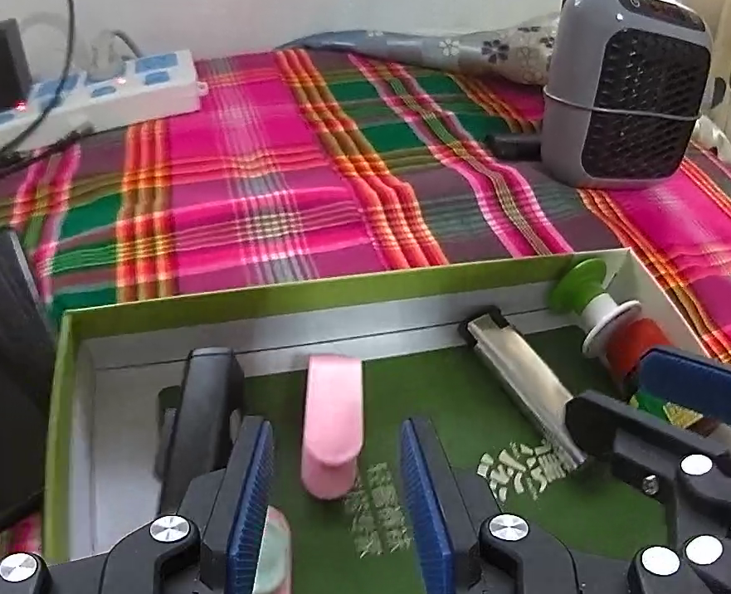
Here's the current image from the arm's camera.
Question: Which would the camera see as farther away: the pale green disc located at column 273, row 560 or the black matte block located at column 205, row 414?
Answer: In this photo, of the pale green disc located at column 273, row 560 and the black matte block located at column 205, row 414, the more distant one is the black matte block.

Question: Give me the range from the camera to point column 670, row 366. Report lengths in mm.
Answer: From the viewpoint of this photo, point column 670, row 366 is 147mm away.

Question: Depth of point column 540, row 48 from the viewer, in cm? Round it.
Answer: The distance from the camera to point column 540, row 48 is 39cm.

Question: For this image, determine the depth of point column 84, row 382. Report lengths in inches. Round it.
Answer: From where the picture was taken, point column 84, row 382 is about 6in away.

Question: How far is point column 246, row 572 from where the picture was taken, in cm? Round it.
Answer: The camera is separated from point column 246, row 572 by 8cm.

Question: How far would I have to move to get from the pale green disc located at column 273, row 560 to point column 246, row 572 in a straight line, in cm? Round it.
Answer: The 3D distance between the pale green disc located at column 273, row 560 and point column 246, row 572 comes to 5cm.

